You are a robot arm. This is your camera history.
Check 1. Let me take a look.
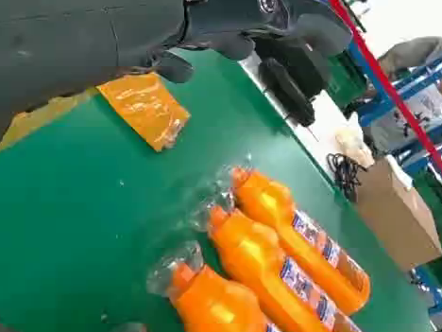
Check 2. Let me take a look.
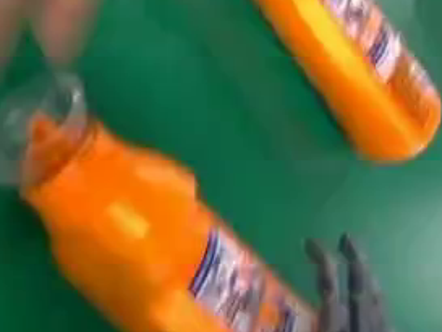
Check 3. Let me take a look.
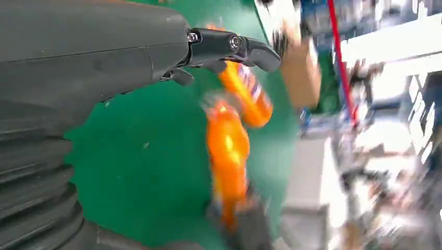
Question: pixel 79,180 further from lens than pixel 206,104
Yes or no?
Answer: No

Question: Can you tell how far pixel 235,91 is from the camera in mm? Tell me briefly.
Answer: Approximately 547 mm.

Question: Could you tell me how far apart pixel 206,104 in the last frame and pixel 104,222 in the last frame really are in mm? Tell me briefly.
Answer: Around 305 mm.

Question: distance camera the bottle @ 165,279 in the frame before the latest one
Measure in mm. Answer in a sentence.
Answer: Its depth is about 358 mm.

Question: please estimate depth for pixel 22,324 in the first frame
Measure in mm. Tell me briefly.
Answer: Depth: 323 mm.

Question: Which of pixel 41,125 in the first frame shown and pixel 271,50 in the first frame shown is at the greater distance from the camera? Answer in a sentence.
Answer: Pixel 271,50 in the first frame shown is further away.

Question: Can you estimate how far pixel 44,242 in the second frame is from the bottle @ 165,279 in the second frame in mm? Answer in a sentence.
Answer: I get 77 mm.

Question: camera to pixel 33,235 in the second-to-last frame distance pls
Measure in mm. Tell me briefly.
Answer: 383 mm, roughly.

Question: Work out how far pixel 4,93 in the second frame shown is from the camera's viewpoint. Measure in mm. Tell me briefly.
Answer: About 384 mm from the camera.

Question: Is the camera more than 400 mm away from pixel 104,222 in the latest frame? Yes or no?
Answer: No

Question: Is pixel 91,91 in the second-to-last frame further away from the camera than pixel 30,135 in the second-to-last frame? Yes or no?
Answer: Yes

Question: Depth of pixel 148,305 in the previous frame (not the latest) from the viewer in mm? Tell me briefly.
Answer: Estimated at 359 mm.

